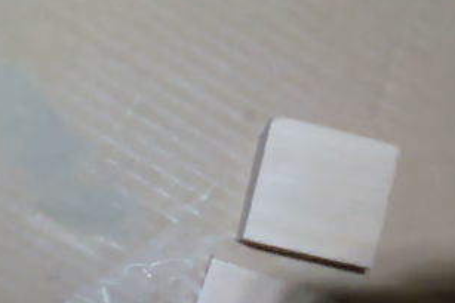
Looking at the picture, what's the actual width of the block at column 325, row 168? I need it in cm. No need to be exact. 5 centimeters
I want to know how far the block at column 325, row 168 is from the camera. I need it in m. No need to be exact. 0.25 meters
